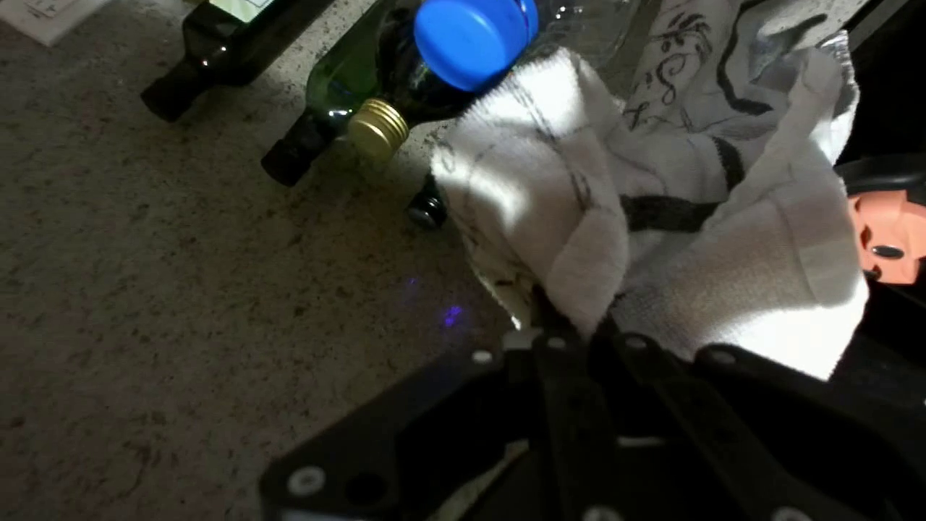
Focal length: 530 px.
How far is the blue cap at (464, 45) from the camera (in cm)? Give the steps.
Real size ≈ 4.1 cm
Endpoints: (417, 45), (526, 45)
Size in pixels = 526 - 417 = 109 px
Distance = focal length × real size / size in pixels = 530 × 4.1 / 109 = 19.9 cm
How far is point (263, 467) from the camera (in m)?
0.37
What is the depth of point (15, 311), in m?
0.39
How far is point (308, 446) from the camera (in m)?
0.09
